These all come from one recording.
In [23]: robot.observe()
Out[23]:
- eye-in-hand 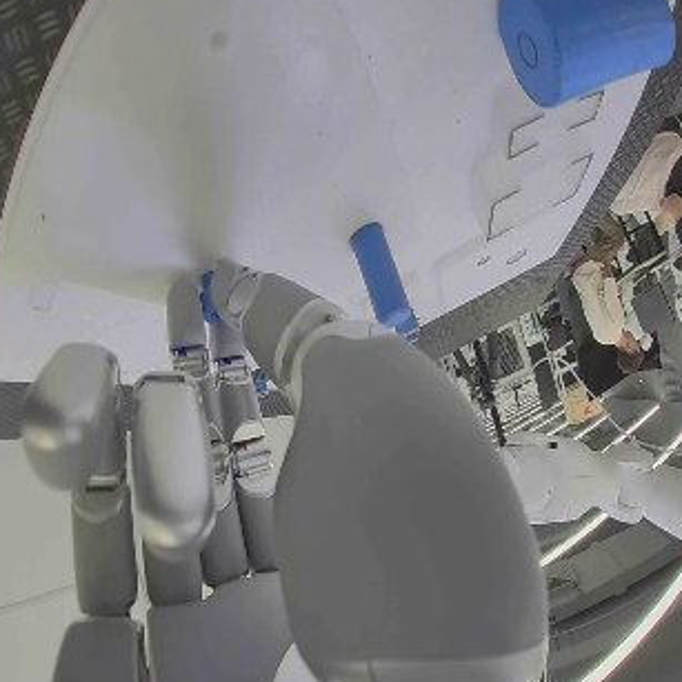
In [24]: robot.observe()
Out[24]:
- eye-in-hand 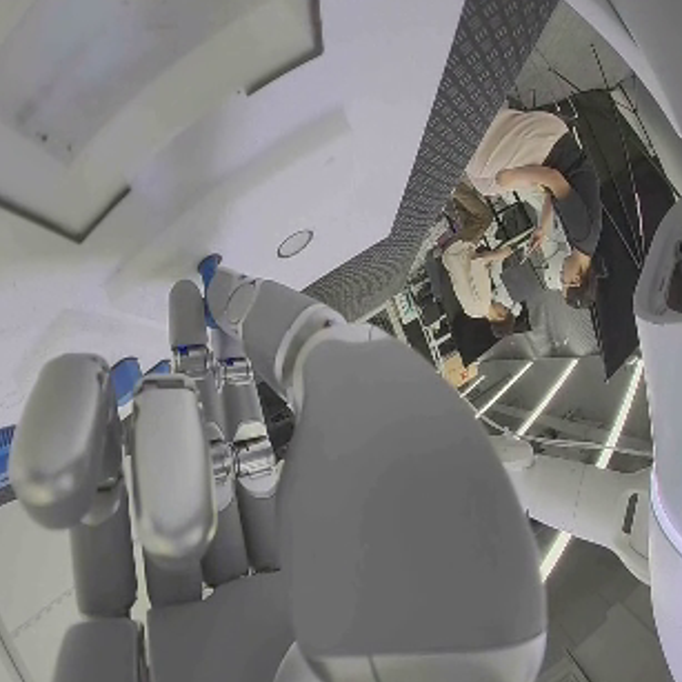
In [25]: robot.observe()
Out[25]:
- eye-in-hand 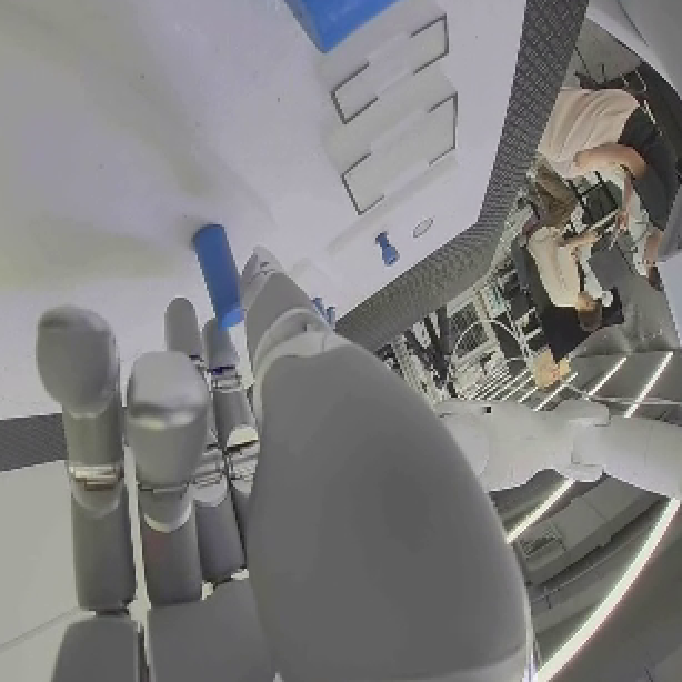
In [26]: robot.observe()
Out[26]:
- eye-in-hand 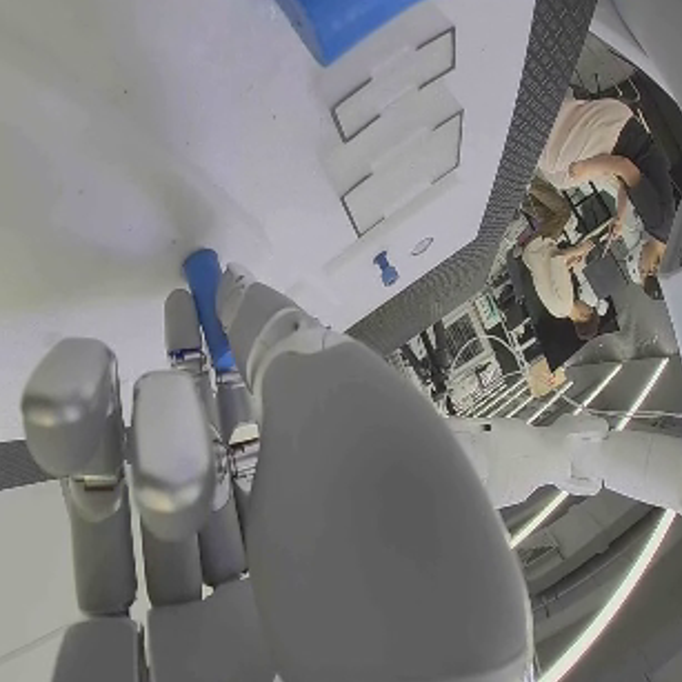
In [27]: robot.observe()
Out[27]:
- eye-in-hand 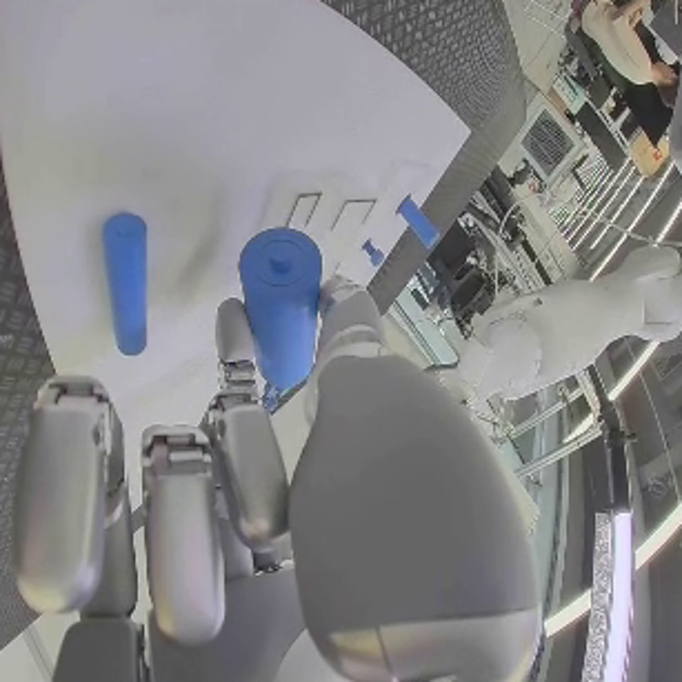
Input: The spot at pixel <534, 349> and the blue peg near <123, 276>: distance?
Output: 419 millimeters.
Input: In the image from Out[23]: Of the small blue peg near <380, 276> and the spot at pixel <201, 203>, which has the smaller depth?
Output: The spot at pixel <201, 203>.
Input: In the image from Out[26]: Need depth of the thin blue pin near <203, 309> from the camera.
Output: 120 millimeters.
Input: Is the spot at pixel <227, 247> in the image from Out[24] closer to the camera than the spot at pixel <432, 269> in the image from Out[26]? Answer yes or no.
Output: Yes.
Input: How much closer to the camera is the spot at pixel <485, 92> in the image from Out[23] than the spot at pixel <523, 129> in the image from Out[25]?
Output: 116 millimeters.
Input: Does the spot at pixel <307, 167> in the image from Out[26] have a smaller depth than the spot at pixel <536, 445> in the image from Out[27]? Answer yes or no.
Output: Yes.
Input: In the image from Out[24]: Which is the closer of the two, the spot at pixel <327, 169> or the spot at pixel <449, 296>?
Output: The spot at pixel <327, 169>.
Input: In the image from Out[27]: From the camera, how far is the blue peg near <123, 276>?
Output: 82 millimeters.
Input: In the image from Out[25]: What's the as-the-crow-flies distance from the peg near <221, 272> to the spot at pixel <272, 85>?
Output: 67 millimeters.
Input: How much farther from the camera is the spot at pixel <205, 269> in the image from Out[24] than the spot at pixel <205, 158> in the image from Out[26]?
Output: 21 millimeters.
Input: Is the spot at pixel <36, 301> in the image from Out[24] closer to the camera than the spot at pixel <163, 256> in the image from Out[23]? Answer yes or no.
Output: Yes.
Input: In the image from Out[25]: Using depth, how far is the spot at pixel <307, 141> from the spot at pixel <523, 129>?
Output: 209 millimeters.
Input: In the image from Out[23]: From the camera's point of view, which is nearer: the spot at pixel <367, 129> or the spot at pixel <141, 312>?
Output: The spot at pixel <367, 129>.
